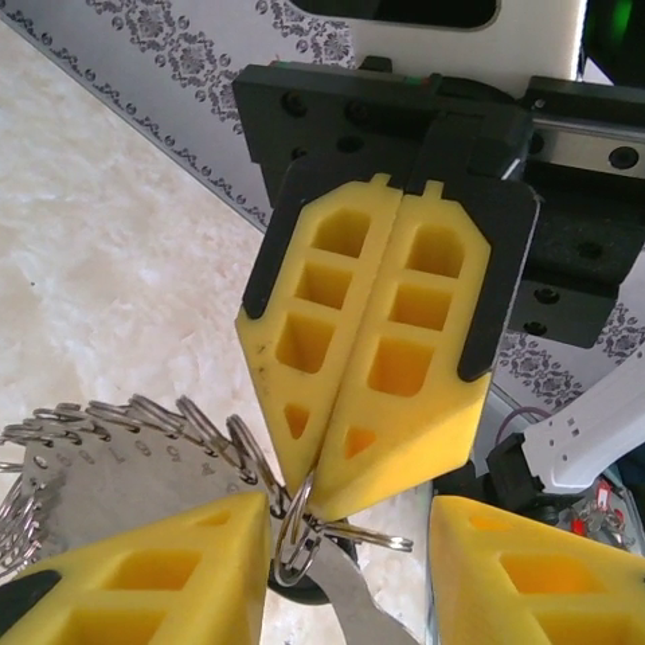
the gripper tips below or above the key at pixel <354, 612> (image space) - above
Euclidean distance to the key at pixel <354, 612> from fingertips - 3.2 cm
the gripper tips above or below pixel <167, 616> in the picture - above
